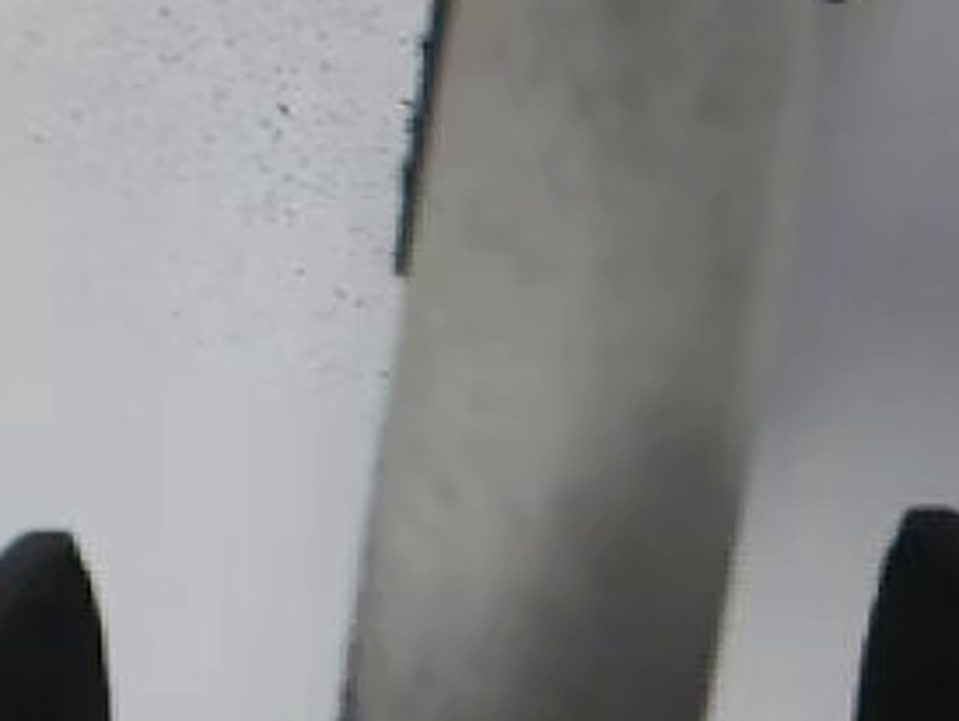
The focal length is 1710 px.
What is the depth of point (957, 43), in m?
0.22
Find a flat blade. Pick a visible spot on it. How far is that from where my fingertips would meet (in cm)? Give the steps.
Where the fingertips would meet: at (491, 663), depth ≈ 12.1 cm
Flat blade: at (589, 337), depth ≈ 7.9 cm
Ahead = object depth - fingertip depth = 7.9 - 12.1 = -4.2 cm
Right of the fingertips ≈ 0.5 cm
Down from the fingertips ≈ -2.4 cm
Distance = √(ahead² + right² + down²) = √((-4.2)² + 0.5² + (-2.4)²) = 4.9 cm
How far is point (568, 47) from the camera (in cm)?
7.7
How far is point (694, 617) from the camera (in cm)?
8.3
